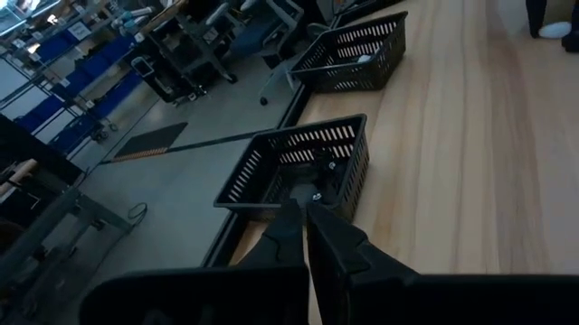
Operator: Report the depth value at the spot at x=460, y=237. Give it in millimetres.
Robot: approximately 216 mm
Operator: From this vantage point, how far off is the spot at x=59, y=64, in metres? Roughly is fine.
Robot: approximately 4.02 m
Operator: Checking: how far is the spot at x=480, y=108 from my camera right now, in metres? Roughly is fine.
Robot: approximately 0.29 m
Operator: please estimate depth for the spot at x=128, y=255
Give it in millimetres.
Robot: approximately 2068 mm
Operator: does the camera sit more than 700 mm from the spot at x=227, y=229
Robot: no
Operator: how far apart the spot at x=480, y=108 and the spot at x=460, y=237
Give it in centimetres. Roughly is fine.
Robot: approximately 14 cm
